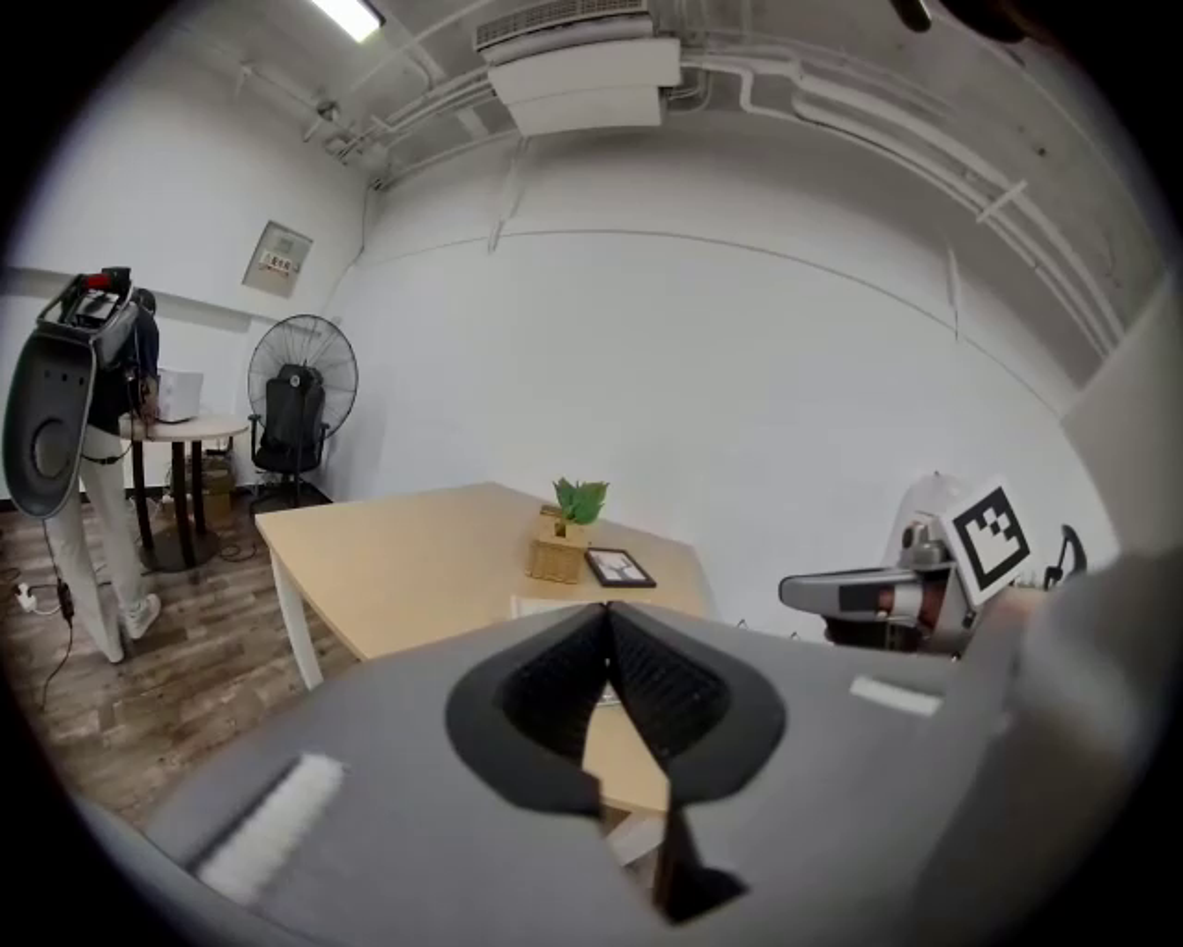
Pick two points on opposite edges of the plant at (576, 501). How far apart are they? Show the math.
Physical size: about 13.0 cm
Edge pixels: (557, 500), (603, 504)
Size in pixels = sqrt((603 - 557)^2 + (504 - 500)^2) = 46 px
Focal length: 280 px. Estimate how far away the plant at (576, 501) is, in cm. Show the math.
Distance = focal length * physical size / size in pixels = 280 * 13.0 / 46 = 79.1 cm
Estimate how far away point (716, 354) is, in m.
1.04
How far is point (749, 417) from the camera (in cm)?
101.9
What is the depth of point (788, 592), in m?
0.19
